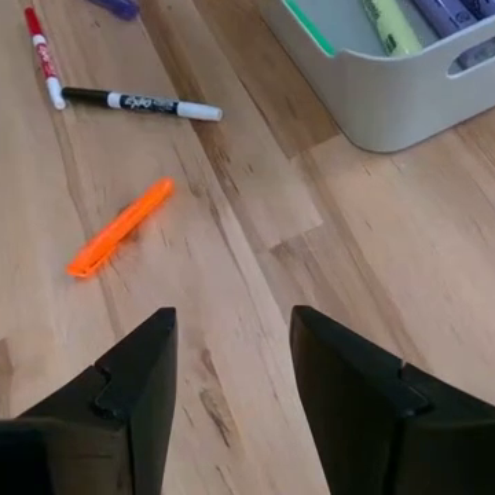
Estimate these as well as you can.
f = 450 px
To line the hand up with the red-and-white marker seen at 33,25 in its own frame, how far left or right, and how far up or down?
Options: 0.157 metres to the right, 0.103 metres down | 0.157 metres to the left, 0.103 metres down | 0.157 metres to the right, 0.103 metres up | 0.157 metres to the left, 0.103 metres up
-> 0.157 metres to the left, 0.103 metres up
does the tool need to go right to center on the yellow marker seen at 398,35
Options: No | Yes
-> Yes
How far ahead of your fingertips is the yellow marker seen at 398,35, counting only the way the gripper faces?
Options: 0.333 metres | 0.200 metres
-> 0.200 metres
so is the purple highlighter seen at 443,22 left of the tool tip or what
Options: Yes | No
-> No
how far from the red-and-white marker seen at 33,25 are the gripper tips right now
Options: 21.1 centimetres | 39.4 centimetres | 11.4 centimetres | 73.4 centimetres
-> 39.4 centimetres
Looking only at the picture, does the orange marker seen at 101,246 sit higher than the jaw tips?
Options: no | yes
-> yes
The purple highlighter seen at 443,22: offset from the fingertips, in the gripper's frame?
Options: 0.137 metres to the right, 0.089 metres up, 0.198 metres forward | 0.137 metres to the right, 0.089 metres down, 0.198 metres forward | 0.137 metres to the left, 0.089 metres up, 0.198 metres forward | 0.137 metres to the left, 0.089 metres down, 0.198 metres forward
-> 0.137 metres to the right, 0.089 metres up, 0.198 metres forward
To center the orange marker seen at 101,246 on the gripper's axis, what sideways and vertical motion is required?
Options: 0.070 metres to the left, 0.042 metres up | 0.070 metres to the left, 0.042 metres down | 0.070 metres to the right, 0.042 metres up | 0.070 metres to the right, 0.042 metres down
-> 0.070 metres to the left, 0.042 metres down
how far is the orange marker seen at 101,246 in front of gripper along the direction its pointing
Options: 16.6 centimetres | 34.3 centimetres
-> 16.6 centimetres
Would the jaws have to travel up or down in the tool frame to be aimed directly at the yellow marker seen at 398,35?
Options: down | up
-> up
